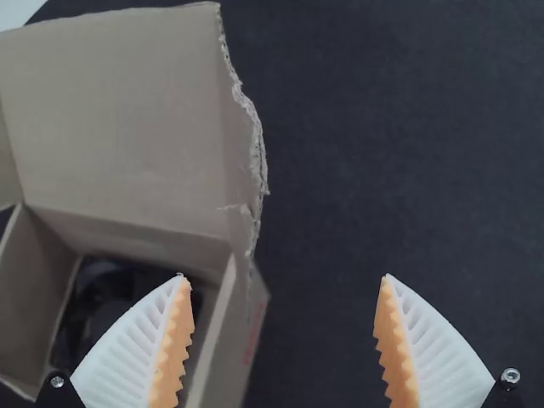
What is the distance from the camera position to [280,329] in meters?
0.32

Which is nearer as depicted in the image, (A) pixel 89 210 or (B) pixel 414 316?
(B) pixel 414 316

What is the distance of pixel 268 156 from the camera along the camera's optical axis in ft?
1.29

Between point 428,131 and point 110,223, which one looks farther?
point 428,131

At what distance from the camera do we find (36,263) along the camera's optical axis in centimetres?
30.4

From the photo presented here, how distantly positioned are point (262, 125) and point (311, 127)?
0.146 feet

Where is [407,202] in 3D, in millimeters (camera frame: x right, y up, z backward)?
(100, 9, -354)

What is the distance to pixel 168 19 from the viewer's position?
0.19m

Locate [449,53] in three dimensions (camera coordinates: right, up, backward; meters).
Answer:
(0.180, 0.170, -0.438)

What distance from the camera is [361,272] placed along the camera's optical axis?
331 mm

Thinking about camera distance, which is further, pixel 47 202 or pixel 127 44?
pixel 47 202

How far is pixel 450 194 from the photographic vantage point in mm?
353

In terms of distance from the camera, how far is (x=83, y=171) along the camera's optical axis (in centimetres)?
25.6

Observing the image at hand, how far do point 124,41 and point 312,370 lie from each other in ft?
0.77

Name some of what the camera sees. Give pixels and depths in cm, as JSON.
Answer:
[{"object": "cardboard box", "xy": [30, 290], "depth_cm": 29.8}]

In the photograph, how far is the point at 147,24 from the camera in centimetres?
19.7

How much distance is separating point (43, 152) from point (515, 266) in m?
0.34

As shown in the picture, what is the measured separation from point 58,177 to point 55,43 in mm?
89
